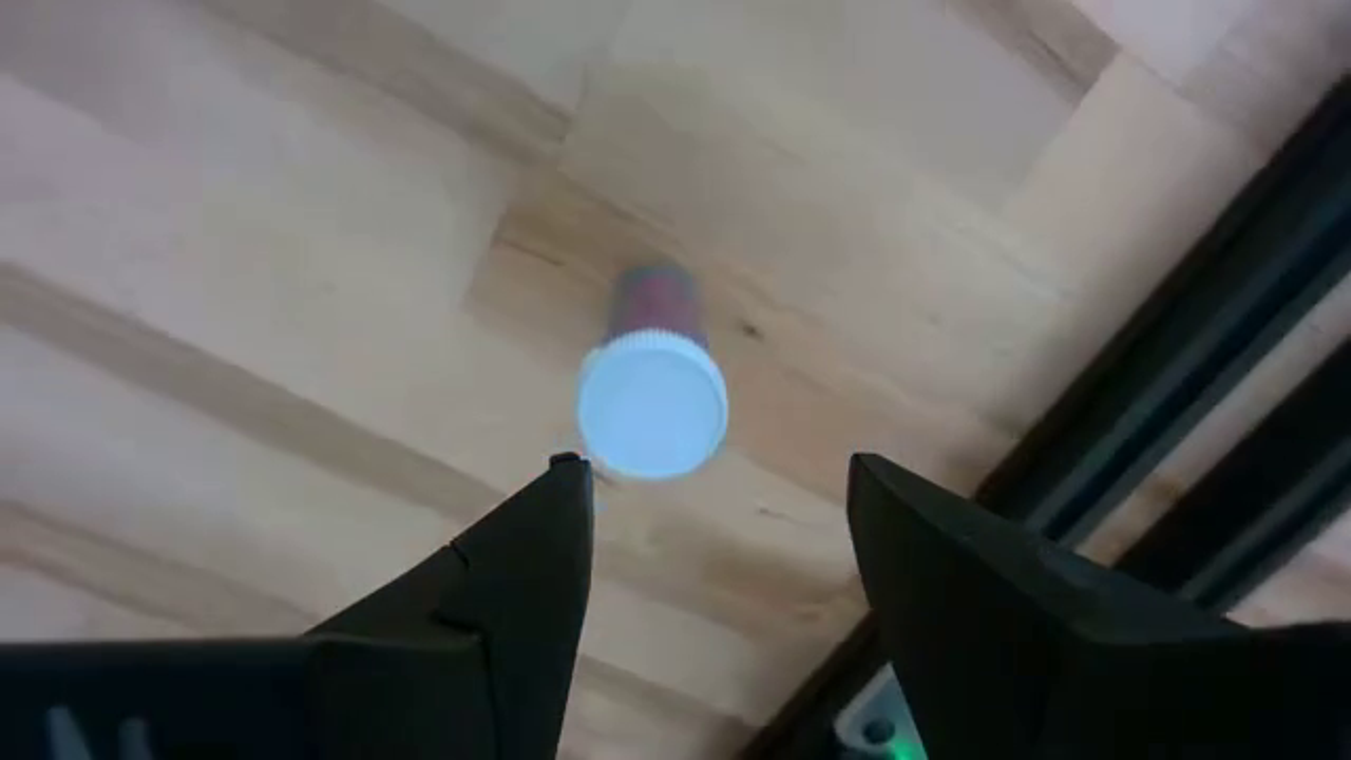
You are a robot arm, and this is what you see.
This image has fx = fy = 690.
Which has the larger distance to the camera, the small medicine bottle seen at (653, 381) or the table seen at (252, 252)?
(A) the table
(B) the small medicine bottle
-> A
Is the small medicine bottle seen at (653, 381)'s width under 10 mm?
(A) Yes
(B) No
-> B
